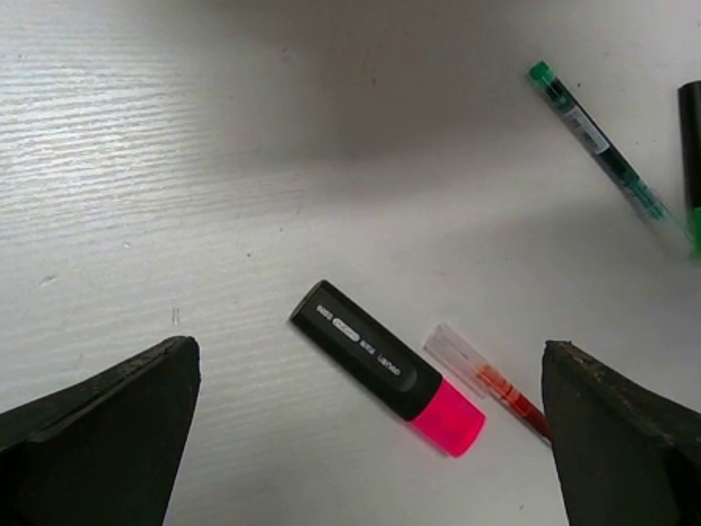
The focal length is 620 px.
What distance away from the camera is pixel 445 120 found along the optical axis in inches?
11.91

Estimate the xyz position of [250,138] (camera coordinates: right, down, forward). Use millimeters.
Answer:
(-43, -53, 271)

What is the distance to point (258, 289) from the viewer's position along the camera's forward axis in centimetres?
27.0

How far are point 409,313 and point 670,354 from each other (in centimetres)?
17.1

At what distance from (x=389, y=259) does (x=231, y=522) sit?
0.135 m

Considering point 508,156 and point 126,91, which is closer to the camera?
point 126,91

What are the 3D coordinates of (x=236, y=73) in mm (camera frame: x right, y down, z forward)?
(-48, -81, 269)

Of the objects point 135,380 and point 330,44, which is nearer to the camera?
point 135,380

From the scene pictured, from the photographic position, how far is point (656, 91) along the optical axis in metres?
0.349

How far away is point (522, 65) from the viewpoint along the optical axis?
318 mm

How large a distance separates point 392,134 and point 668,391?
222mm

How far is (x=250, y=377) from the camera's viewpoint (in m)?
0.268

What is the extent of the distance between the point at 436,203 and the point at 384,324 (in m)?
0.064

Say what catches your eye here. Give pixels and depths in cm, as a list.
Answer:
- red pen [488, 380]: 30.2 cm
- pink highlighter [389, 369]: 27.5 cm
- thin dark pen [605, 157]: 32.8 cm

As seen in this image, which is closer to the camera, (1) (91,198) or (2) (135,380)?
(2) (135,380)

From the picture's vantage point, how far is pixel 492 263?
1.016 feet

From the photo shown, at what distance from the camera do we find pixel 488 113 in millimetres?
311

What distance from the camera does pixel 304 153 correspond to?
0.279 metres
